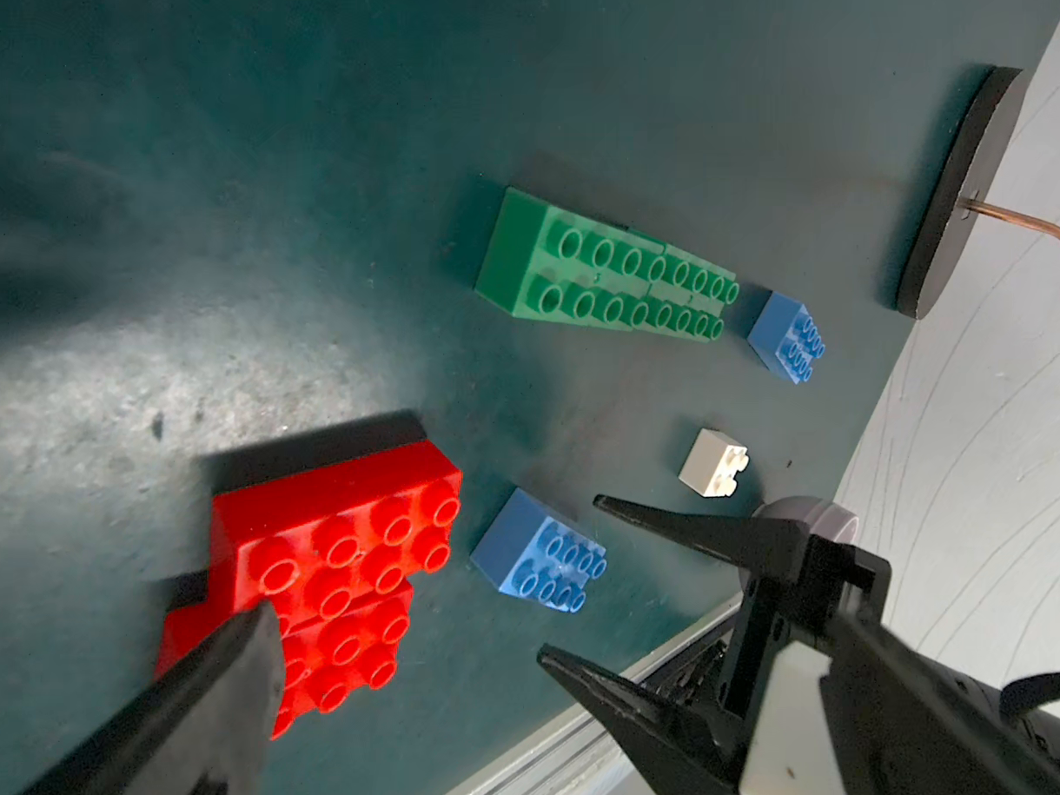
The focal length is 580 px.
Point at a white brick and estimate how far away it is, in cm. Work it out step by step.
Position in the image: (714, 461)
Edge pixels: (700, 494), (729, 436)
Size in the image = sqrt((729 - 700)**2 + (494 - 436)**2) = 65 px
Actual size ~ 3.5 cm
Distance from the camera = focal length * actual size / size in the image = 580 * 3.5 / 65 = 31.2 cm
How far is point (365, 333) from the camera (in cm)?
15.5
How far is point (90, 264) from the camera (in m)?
0.11
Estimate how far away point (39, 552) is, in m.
0.12
